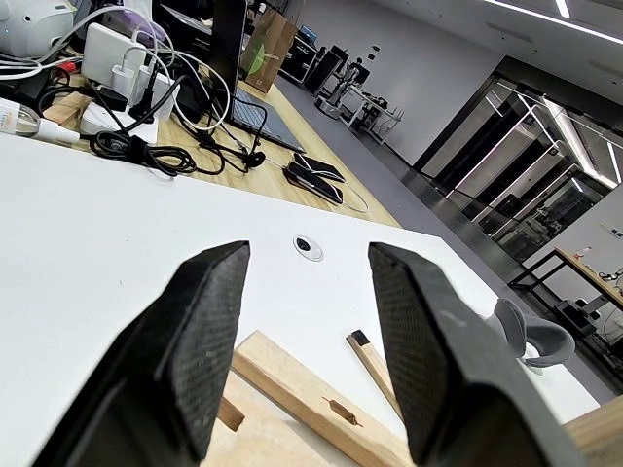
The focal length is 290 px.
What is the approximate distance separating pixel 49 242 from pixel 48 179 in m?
0.090

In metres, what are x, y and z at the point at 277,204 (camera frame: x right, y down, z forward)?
(-0.058, -0.067, 0.534)

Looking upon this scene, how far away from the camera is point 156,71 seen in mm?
442

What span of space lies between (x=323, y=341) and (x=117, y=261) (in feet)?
0.746

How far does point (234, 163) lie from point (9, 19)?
343 mm

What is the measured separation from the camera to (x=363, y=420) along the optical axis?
0.261 metres

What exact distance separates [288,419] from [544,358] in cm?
62.1

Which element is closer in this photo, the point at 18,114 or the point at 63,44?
the point at 18,114

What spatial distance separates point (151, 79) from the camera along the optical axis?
0.437 m

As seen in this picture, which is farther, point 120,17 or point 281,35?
point 281,35

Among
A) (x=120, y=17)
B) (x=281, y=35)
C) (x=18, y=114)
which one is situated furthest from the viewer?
(x=281, y=35)

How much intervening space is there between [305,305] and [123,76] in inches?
16.51

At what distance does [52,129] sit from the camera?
33.8 cm

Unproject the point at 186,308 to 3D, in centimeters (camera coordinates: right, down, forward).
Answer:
(-2.6, 1.4, 6.2)

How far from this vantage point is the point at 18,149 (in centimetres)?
30.4

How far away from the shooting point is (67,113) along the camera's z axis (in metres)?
0.394

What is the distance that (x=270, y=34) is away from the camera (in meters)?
1.121

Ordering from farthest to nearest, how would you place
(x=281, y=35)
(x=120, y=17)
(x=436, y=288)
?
(x=281, y=35) > (x=120, y=17) > (x=436, y=288)

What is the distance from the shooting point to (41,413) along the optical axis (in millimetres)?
173

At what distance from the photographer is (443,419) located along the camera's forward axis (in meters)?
0.055

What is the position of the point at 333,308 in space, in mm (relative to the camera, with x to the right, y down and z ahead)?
(32, 91, 397)

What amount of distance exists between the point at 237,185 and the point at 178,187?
0.433ft
